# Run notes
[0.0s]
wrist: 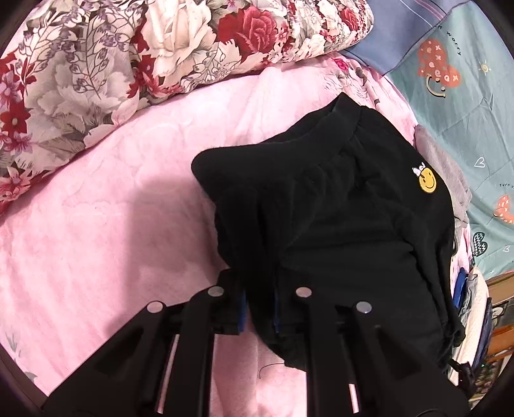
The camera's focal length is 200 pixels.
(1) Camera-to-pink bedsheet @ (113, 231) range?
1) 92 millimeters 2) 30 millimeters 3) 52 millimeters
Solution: 1
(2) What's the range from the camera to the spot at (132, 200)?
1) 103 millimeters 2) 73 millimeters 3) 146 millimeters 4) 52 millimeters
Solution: 1
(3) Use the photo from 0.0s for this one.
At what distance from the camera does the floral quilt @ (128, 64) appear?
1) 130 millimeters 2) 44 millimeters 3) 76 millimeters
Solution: 3
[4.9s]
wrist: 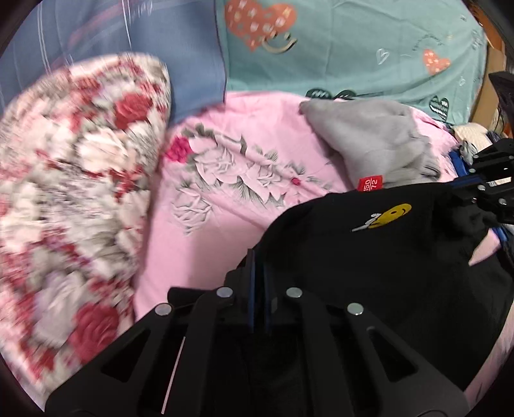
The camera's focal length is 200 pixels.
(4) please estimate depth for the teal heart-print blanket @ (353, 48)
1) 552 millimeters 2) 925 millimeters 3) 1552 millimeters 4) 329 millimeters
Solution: 4
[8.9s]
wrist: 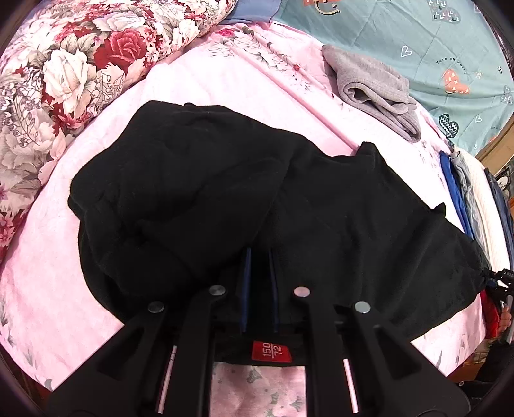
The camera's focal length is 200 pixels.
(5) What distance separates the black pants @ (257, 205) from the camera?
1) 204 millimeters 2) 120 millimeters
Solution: 2
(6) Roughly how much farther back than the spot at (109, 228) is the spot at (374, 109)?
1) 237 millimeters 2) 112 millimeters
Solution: 1
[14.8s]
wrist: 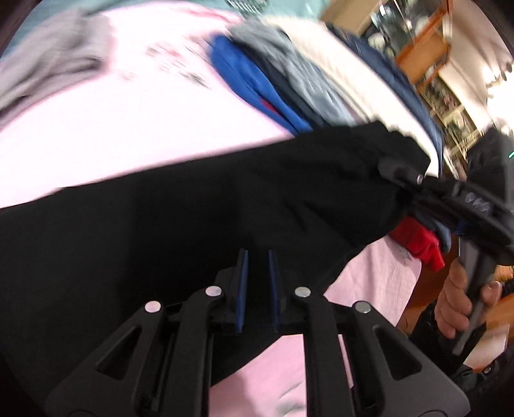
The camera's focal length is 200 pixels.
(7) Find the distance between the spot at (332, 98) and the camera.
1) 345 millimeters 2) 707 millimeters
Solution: 1
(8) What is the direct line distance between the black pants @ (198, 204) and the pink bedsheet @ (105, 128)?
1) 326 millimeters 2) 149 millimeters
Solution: 2
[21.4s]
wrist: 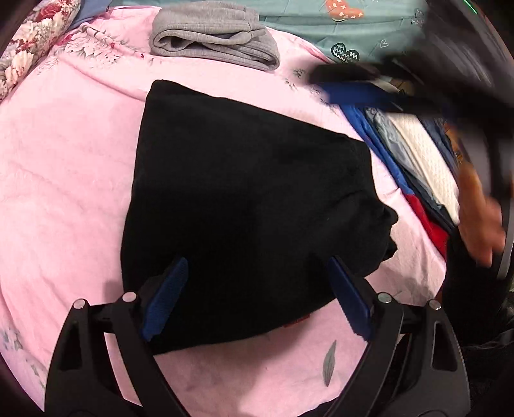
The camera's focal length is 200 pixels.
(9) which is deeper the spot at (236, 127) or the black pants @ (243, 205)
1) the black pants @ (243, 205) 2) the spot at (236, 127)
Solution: 2
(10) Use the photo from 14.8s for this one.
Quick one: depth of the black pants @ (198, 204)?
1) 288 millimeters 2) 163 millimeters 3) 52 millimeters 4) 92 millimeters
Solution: 2
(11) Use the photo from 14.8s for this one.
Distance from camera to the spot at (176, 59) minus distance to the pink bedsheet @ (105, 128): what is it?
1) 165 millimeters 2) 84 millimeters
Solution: 2
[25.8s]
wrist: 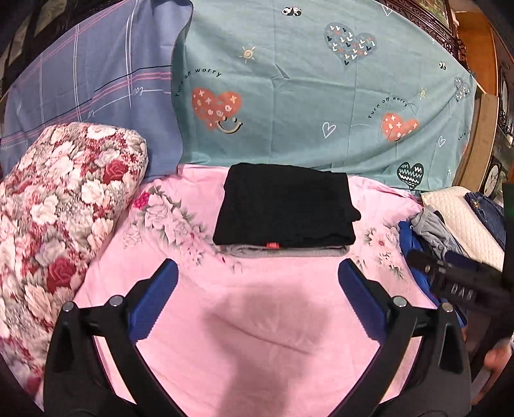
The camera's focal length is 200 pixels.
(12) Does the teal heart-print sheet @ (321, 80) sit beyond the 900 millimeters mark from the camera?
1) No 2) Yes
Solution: 1
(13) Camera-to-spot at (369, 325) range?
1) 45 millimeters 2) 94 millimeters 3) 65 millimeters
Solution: 3
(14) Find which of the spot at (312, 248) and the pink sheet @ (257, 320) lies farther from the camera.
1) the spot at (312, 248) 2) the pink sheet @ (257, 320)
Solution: 1
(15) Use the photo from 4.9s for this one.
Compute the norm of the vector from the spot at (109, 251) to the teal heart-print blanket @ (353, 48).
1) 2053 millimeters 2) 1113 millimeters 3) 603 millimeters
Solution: 3
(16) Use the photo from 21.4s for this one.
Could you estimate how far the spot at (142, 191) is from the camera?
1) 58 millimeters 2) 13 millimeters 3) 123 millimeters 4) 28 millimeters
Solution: 3
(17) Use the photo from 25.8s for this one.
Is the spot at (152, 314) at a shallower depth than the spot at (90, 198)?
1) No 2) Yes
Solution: 2
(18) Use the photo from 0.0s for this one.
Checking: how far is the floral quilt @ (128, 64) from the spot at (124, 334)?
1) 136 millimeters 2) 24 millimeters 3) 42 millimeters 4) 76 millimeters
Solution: 1
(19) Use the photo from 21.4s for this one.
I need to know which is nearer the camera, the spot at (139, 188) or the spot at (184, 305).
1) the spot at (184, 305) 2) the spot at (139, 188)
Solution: 1
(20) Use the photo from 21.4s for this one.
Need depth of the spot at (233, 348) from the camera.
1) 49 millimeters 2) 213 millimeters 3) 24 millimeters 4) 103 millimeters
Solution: 4
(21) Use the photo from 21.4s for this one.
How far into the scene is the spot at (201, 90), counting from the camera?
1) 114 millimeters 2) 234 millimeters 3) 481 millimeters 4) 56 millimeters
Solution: 2
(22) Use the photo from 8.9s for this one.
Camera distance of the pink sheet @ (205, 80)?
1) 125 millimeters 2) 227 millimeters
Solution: 2
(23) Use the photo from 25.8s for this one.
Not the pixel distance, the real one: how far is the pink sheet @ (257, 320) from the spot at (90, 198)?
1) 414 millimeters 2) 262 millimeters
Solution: 1
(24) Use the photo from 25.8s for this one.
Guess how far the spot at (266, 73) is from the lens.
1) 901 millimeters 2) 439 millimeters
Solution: 2
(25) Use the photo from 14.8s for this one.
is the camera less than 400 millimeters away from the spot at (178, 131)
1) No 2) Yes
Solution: 2
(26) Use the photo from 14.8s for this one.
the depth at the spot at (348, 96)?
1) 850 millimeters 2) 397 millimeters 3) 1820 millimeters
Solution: 2
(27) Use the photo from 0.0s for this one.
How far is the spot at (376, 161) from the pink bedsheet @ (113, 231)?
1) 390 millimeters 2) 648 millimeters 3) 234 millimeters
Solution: 3
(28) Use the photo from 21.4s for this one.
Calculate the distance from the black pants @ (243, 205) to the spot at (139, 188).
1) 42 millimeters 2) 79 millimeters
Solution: 2
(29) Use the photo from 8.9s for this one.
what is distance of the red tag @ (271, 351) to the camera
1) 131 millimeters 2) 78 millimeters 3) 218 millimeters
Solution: 2
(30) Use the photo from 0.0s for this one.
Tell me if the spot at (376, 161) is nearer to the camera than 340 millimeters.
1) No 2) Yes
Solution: 2
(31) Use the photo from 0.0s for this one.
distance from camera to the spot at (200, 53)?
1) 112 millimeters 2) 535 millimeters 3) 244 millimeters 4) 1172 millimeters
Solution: 1
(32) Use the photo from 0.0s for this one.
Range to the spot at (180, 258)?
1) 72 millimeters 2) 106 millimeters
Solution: 2
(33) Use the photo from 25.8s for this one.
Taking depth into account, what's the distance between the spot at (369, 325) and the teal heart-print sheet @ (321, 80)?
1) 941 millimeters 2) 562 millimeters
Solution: 2
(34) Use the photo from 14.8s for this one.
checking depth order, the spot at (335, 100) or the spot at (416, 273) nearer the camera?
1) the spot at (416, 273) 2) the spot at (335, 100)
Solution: 1
